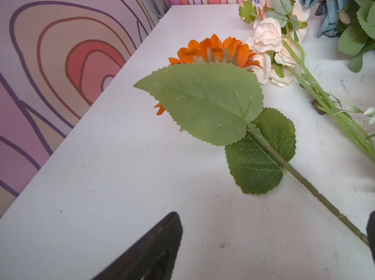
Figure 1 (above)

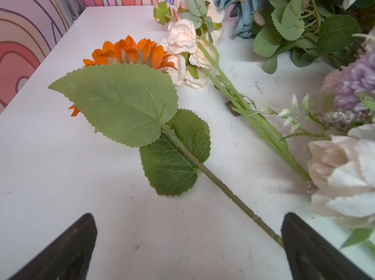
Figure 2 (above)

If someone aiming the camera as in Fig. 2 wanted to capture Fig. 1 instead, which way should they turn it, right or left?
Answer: Left
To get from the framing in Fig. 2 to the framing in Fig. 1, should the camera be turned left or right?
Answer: Left
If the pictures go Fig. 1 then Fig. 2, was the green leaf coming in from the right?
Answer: Yes
